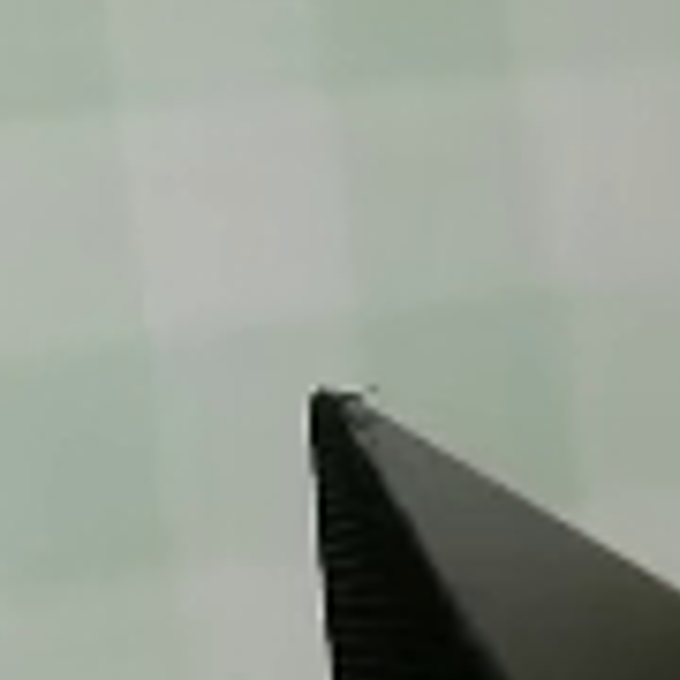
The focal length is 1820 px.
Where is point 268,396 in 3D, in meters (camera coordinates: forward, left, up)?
(0.315, 0.012, -0.010)

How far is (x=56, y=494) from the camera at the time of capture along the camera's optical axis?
0.30m

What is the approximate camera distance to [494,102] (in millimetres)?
335

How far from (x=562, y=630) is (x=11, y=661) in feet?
0.72

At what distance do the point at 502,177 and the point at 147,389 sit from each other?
0.08 m

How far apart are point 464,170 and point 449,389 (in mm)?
39

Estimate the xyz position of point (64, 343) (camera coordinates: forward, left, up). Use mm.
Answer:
(300, 45, -1)

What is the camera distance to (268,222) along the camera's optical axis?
316mm

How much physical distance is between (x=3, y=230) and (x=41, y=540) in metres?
0.05

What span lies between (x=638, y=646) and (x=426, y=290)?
24.3cm

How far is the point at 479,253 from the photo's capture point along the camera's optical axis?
332 millimetres

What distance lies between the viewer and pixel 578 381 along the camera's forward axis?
1.114 feet

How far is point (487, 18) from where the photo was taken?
33.5 cm

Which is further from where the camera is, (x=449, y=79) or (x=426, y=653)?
(x=449, y=79)

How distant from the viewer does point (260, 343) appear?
31.4 cm

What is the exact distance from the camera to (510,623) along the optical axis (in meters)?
0.09

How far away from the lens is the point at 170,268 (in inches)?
12.12

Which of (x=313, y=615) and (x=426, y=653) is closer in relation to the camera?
(x=426, y=653)

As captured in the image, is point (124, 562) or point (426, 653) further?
point (124, 562)

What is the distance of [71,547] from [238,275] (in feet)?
0.18

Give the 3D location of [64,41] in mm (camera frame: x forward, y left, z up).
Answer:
(302, 46, 50)
